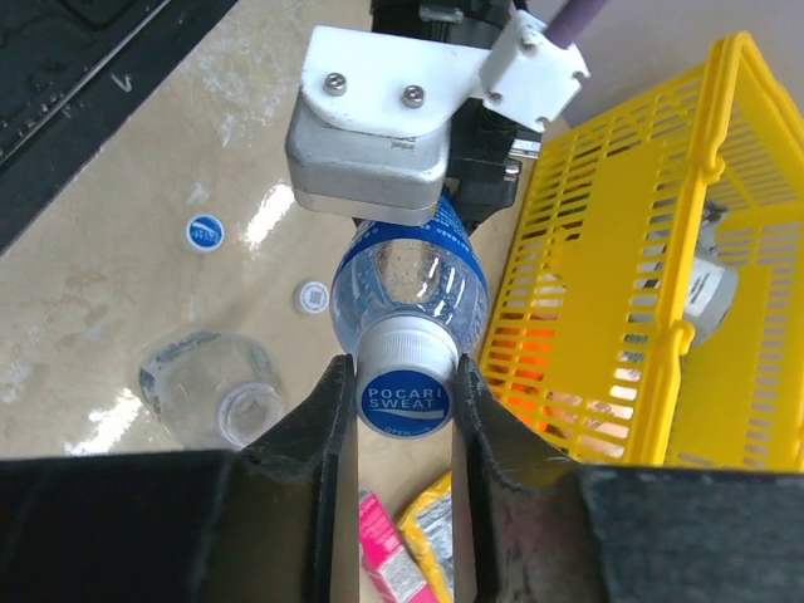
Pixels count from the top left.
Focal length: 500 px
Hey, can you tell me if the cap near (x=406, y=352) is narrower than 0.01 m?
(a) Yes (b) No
b

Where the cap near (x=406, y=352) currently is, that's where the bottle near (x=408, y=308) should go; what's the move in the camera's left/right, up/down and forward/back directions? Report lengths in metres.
Left: 0.001 m, down: 0.012 m, back: 0.017 m

